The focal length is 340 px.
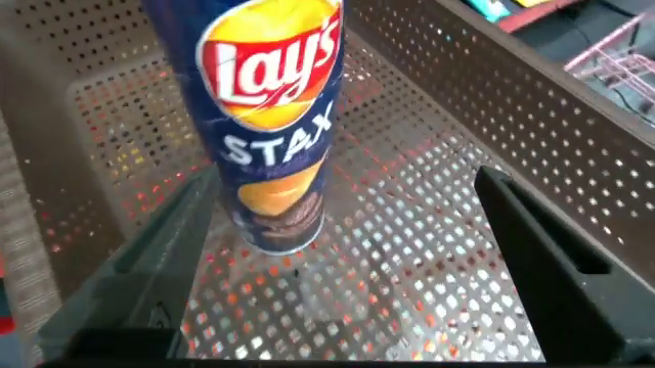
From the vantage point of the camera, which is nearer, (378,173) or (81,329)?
(81,329)

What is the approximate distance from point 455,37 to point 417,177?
5.04 inches

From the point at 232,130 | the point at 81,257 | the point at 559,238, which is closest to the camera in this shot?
the point at 559,238

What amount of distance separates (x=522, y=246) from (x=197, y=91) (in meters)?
0.111

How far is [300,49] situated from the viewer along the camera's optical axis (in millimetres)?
100

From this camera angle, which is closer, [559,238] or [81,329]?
[81,329]

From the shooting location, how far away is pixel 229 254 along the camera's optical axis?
24.4cm

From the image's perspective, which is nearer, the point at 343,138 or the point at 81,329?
the point at 81,329

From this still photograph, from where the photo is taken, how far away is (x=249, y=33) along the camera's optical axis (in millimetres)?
90

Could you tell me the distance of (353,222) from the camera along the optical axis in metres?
0.264

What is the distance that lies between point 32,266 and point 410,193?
0.244 metres

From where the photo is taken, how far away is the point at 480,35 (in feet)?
0.901

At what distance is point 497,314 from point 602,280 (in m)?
0.188

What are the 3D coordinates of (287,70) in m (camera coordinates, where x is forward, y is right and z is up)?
(0.104, -0.012, 0.035)

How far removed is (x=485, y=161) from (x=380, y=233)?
12.3 cm

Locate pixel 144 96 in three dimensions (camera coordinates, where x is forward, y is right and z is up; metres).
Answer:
(0.309, -0.167, 0.080)

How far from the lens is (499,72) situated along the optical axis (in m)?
0.273

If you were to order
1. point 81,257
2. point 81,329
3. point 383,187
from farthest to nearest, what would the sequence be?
1. point 383,187
2. point 81,257
3. point 81,329

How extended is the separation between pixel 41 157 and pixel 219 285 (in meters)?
0.141

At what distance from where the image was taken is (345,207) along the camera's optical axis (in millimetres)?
270

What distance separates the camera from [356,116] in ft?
1.037

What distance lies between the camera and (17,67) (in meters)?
0.264

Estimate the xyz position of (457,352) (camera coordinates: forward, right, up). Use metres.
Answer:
(0.223, 0.089, -0.114)
